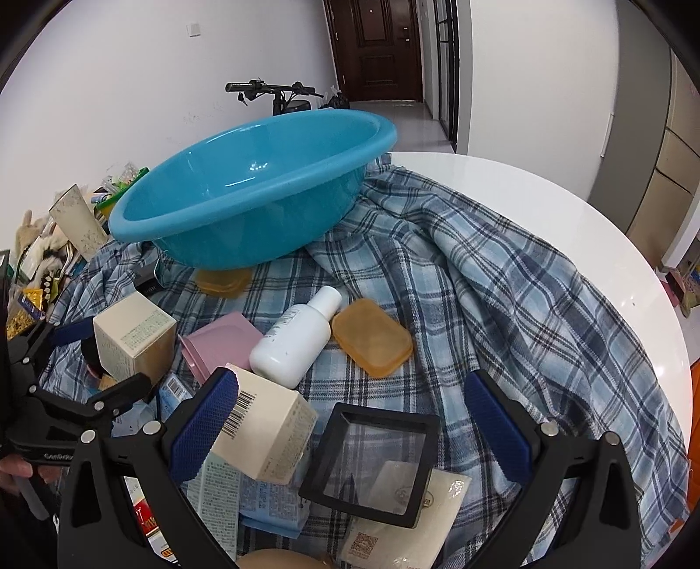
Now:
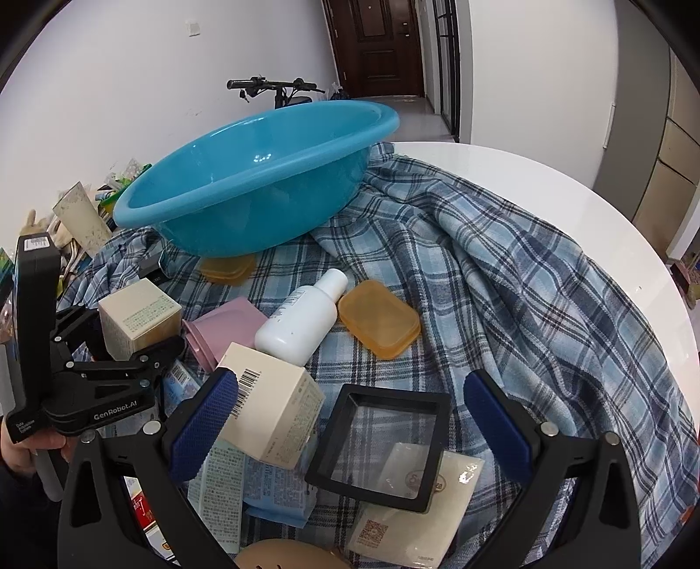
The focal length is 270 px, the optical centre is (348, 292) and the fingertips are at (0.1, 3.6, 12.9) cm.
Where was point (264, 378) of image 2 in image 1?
[259, 400]
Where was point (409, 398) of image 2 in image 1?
[399, 418]
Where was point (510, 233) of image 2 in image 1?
[505, 252]
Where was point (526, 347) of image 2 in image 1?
[516, 369]
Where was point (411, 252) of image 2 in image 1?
[406, 272]
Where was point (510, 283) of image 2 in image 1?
[503, 305]
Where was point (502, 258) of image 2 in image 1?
[496, 278]
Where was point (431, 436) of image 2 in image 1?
[420, 454]
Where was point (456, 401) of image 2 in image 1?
[446, 420]
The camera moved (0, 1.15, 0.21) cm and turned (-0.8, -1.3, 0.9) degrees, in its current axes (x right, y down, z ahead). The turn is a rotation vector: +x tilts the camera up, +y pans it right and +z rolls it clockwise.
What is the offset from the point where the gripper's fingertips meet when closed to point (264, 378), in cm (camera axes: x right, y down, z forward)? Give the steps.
Same point in image 1: (259, 400)
Lens distortion: too large to triangulate
Depth ≈ 12.3 cm
Right of the camera ≈ -4.1 cm
Down from the camera ≈ 4.2 cm
Offset = (right, down, depth) - fingertips = (-4.1, 4.2, 12.3) - (0.1, 3.6, 12.9) = (-4.2, 0.6, -0.6) cm
Is that point where the fingertips would close? maybe
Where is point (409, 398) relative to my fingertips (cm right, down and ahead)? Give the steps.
Same point in image 1: (399, 418)
Lens distortion: too large to triangulate
Depth ≈ 14.3 cm
Right of the camera ≈ 3.5 cm
Down from the camera ≈ 6.0 cm
Offset = (right, down, depth) - fingertips = (3.5, 6.0, 14.3) - (0.1, 3.6, 12.9) = (3.4, 2.4, 1.4) cm
Is that point where the fingertips would close? no
